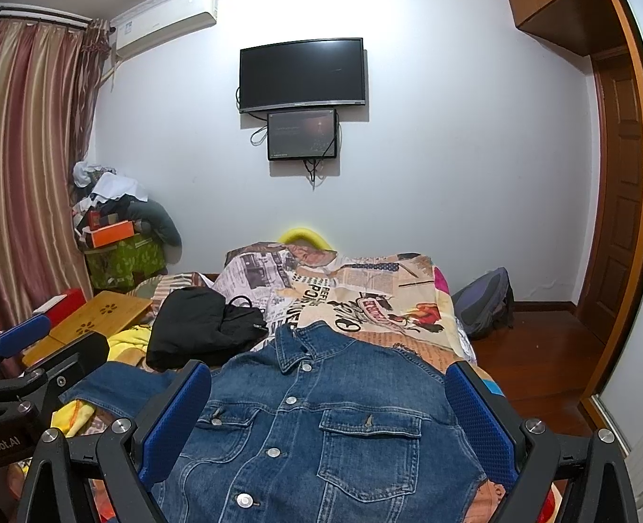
<question>Estimate the distance that separates the spot at (306, 440) and the backpack @ (486, 307). Answer in a sentence.</question>
<answer>A straight line from the spot at (306, 440) to the backpack @ (486, 307) would be 1469 mm long.</answer>
<question>Which is the far one, the spot at (153, 197) or the backpack @ (486, 307)? Answer in a sentence.</question>
<answer>When the spot at (153, 197) and the backpack @ (486, 307) are compared by camera distance, the farther is the spot at (153, 197).</answer>
<question>The spot at (236, 289) is further than the spot at (244, 349) by how much? Answer in a sentence.</question>
<answer>The camera's distance to the spot at (236, 289) is greater than its distance to the spot at (244, 349) by 240 mm.</answer>
<question>How far back from the lens is the spot at (316, 114)? Answer in a sentence.</question>
<answer>The scene depth at the spot at (316, 114) is 1464 mm.</answer>
<question>In three-dimensional space, how far apart are the spot at (108, 448) and the spot at (153, 197)? Answer in a sentence.</question>
<answer>In the real scene, the spot at (108, 448) and the spot at (153, 197) are separated by 2112 mm, point to point.</answer>
<question>What is the depth value of the spot at (108, 448)? Answer in a sentence.</question>
<answer>The distance between the camera and the spot at (108, 448) comes out to 50 mm.</answer>
